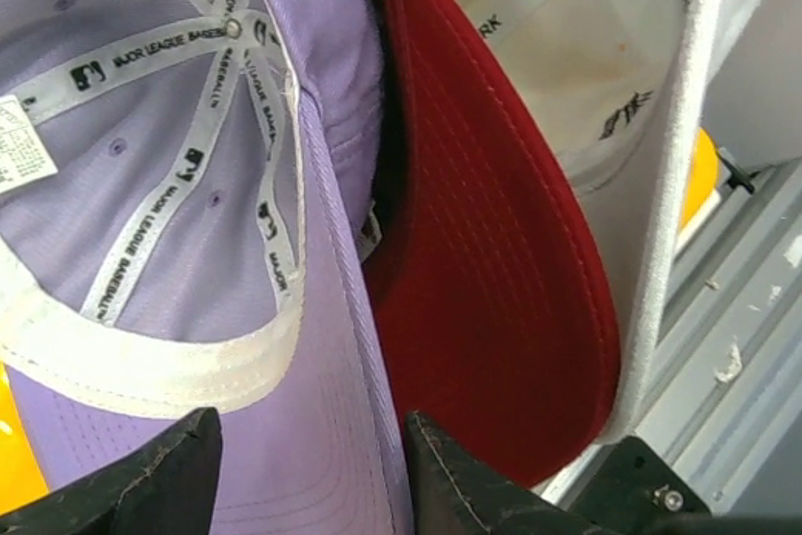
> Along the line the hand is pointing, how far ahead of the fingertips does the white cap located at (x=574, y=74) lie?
0.150m
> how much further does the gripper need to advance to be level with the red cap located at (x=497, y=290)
0.027m
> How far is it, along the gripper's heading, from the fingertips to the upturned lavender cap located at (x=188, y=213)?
0.110m
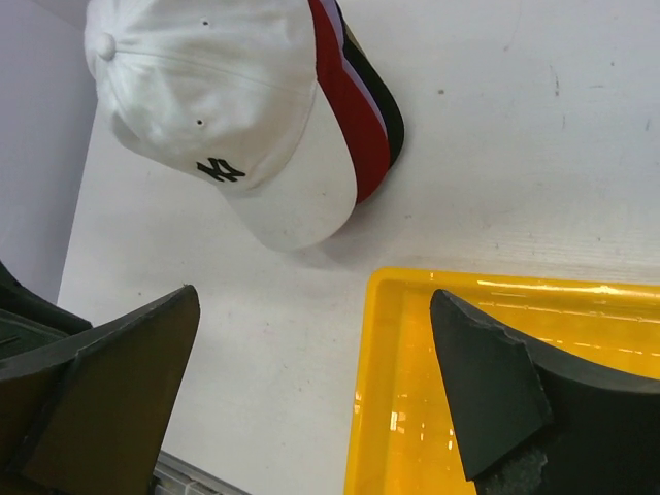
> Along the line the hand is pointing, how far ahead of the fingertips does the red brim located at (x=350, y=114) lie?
0.245m
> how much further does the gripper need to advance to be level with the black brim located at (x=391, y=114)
0.283m
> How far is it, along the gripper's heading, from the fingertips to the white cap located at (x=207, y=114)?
0.171m
